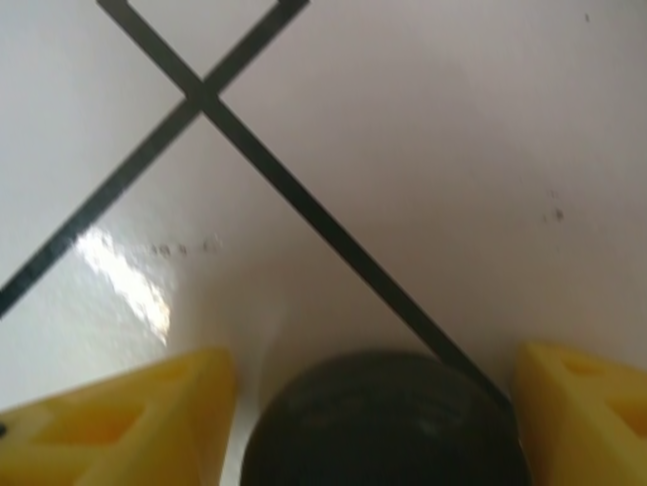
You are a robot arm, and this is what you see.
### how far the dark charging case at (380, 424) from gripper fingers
2.3 centimetres.

